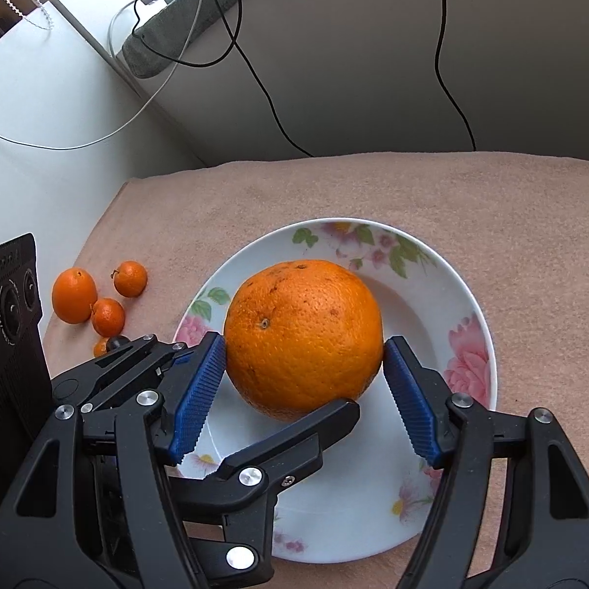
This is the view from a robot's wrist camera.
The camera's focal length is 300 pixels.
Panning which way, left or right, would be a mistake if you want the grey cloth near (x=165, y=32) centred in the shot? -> right
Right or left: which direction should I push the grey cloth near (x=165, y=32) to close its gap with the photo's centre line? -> right
